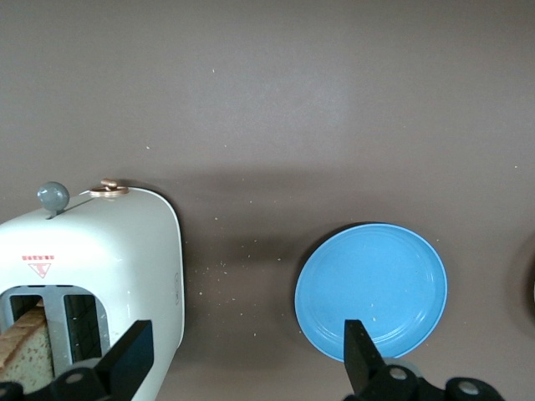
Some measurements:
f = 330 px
Which half of the photo could be discarded by mistake without losing the toaster, right or left?
Right.
Would pulling the toaster to the right bring it closer to the centre of the photo?
Yes.
If the camera were level and pointing due north, would the blue plate at [376, 273] be toward the east or west?
East.
